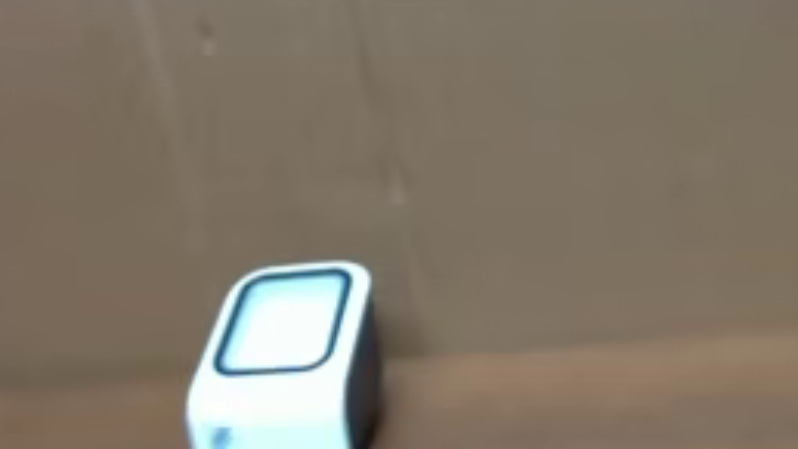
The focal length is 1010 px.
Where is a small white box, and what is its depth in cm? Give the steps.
Position in the image: (292, 366)
Endpoints: (193, 377), (378, 377)
Size in pixels = 378 - 193 = 185 px
Real size ≈ 10.2 cm
Distance from the camera = focal length · real size / size in pixels = 1010 · 10.2 / 185 = 55.7 cm
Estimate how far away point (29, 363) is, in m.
0.76
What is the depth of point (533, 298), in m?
0.66
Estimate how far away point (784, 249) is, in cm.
61.7
